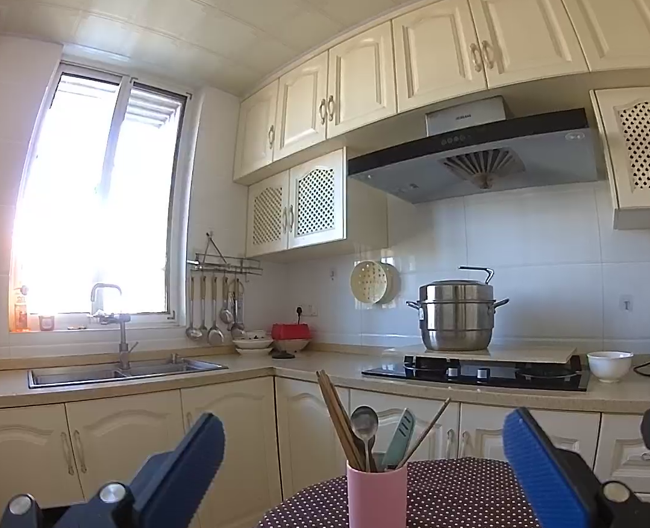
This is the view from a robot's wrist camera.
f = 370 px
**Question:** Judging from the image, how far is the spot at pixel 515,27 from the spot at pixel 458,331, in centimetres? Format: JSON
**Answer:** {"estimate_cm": 115.2}

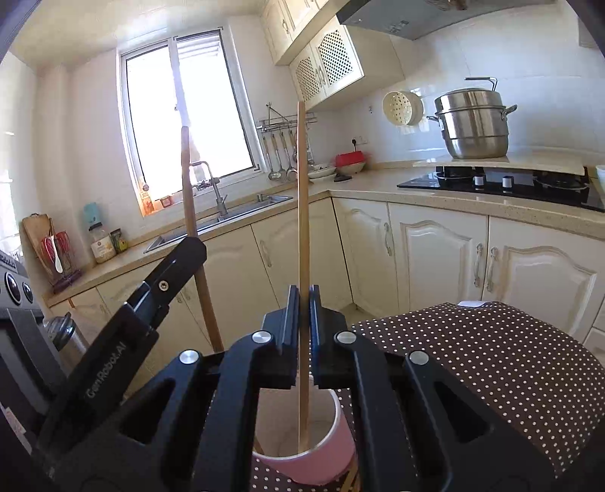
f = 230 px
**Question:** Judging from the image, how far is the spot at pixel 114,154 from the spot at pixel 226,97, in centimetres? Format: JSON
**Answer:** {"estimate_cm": 91.9}

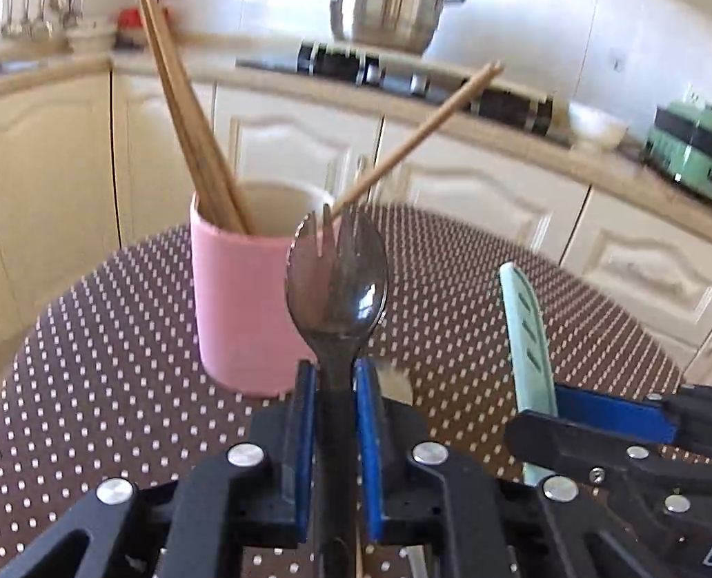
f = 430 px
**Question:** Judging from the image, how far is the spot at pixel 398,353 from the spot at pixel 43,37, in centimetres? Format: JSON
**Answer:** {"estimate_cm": 166.8}

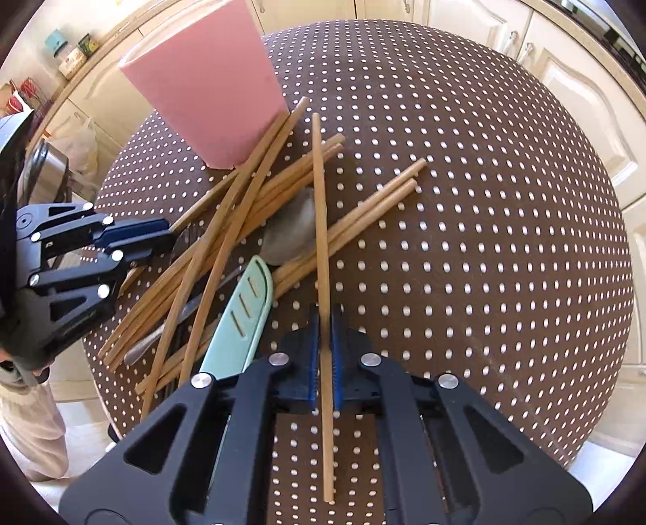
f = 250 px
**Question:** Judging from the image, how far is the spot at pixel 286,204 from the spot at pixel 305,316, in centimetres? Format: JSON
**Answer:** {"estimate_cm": 6.1}

